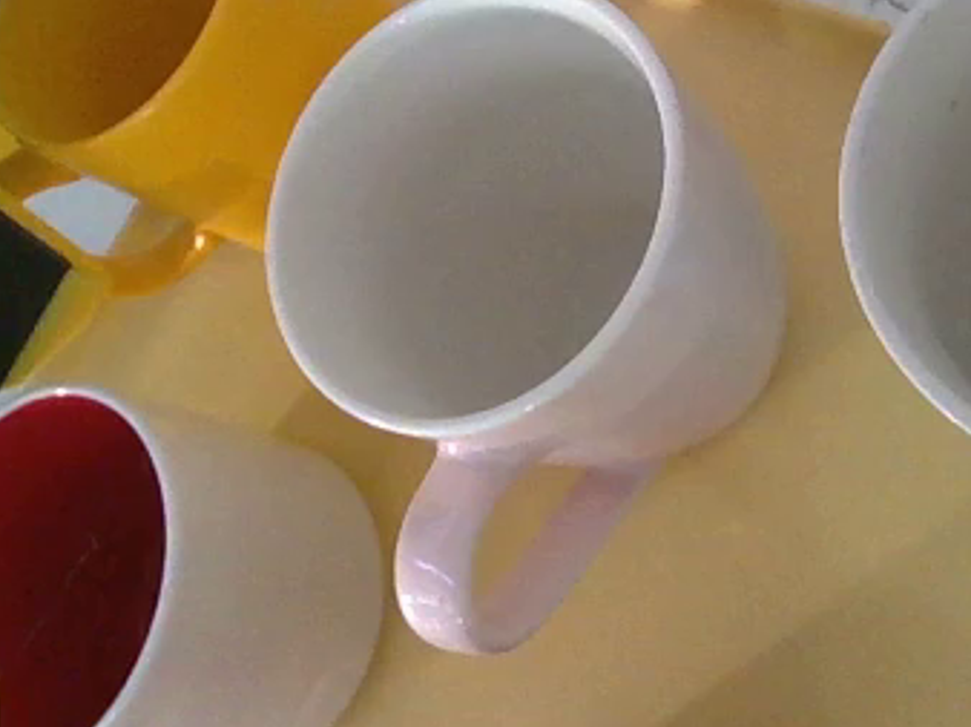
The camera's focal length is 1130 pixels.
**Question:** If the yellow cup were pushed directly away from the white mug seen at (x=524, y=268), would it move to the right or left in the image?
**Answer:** Left.

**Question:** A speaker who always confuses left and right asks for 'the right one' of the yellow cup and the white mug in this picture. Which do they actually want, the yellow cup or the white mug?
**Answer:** The yellow cup.

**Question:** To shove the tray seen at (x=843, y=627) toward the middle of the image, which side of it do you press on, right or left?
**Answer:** Right.

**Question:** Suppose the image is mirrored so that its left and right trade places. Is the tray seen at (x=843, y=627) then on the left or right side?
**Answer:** Left.

